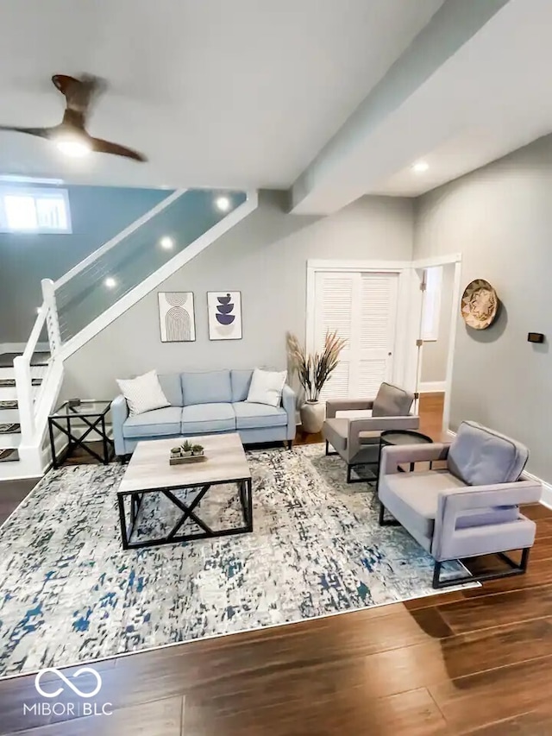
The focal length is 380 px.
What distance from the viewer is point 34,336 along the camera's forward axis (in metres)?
4.08

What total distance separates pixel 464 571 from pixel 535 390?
184cm

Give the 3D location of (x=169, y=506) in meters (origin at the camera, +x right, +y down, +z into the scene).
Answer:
(-0.91, 1.19, 3.24)

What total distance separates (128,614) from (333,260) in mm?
4446

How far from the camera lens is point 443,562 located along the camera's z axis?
242 cm

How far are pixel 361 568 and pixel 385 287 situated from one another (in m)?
3.96

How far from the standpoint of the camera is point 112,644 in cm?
195

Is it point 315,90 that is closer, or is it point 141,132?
point 315,90

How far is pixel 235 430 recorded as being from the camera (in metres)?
4.23

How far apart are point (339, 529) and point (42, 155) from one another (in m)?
4.17

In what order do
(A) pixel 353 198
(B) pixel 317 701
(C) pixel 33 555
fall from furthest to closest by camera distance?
1. (A) pixel 353 198
2. (C) pixel 33 555
3. (B) pixel 317 701

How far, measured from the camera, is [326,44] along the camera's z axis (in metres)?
1.95

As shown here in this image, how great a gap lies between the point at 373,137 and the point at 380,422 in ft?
7.63

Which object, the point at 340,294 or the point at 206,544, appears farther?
the point at 340,294

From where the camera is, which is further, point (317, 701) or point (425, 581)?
point (425, 581)

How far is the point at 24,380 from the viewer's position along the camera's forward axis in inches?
150

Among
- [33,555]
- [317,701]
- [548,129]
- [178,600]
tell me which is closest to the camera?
[317,701]

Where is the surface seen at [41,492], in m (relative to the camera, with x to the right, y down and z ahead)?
(-2.16, 1.14, 3.49)

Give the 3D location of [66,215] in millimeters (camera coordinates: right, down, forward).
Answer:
(-3071, -2242, 5566)

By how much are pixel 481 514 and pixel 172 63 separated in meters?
3.18

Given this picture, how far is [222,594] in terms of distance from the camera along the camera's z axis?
226cm

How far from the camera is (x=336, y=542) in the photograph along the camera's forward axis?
2738 mm

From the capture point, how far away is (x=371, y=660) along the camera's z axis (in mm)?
1858
